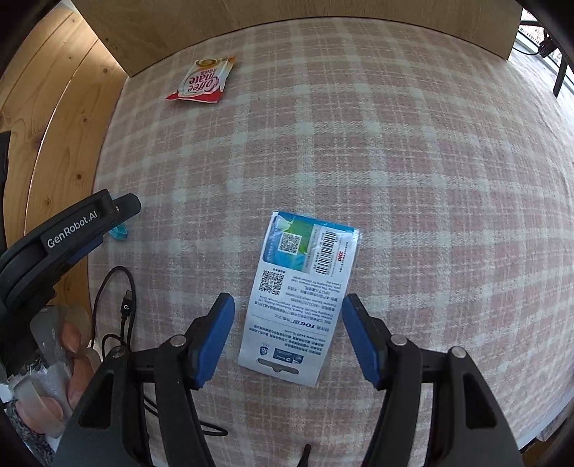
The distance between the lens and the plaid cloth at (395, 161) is 5 in.
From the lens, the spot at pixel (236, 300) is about 6 in away.
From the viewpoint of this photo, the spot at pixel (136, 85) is 8 in away.
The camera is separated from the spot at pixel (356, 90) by 6 in.
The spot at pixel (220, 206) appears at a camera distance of 6 in.
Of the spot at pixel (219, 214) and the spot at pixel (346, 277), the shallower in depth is the spot at pixel (346, 277).
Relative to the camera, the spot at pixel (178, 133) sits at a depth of 7 in.
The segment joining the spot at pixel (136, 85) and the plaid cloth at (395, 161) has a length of 13 in.
